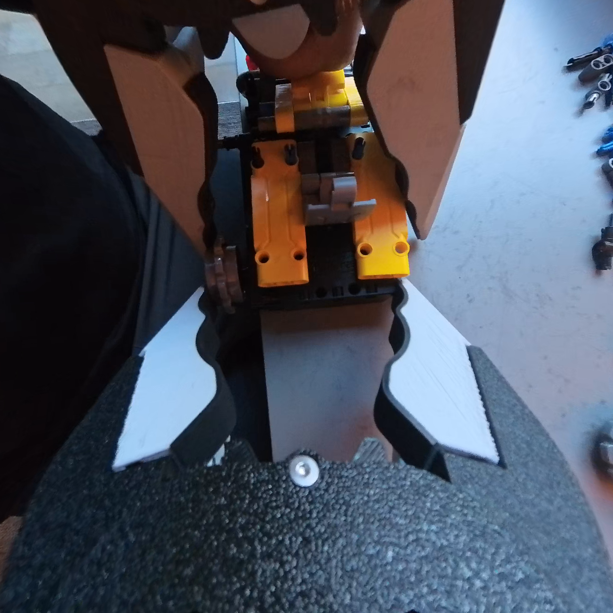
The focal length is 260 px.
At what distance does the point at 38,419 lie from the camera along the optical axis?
184mm

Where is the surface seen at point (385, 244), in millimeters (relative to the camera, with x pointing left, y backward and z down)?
(-36, -116, -28)

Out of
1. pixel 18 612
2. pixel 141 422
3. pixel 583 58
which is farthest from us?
pixel 583 58

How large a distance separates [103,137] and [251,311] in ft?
0.834

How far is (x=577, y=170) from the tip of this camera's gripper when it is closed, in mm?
179

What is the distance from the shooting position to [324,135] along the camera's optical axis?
0.122 meters

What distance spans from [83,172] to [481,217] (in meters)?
0.284

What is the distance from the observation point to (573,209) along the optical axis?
0.153m

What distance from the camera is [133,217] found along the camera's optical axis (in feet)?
0.760

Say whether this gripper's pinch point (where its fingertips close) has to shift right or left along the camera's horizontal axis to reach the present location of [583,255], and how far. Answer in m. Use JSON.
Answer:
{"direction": "right", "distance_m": 0.160}

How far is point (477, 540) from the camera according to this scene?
4.3cm

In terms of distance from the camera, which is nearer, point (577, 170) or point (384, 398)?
point (384, 398)

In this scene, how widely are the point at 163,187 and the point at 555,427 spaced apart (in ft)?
0.721

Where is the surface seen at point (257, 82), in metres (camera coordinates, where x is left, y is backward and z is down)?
(0.024, -0.125, -0.109)

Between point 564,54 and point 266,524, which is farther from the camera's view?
point 564,54

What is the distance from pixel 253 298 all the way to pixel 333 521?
0.323 feet

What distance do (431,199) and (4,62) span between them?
1937 mm

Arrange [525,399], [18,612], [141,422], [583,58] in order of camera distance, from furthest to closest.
[583,58]
[525,399]
[141,422]
[18,612]

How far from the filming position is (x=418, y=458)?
0.065 m

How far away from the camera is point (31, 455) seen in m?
0.195

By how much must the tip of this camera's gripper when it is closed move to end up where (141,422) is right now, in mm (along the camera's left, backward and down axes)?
(41, 89, 43)

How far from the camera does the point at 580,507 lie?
0.050 metres

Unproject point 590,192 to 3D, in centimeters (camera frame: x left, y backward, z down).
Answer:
(-17.0, -15.4, -6.8)

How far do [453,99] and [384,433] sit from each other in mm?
105

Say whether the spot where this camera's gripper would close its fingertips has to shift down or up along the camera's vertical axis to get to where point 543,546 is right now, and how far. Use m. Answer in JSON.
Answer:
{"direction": "down", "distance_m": 0.056}

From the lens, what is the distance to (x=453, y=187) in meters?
0.156
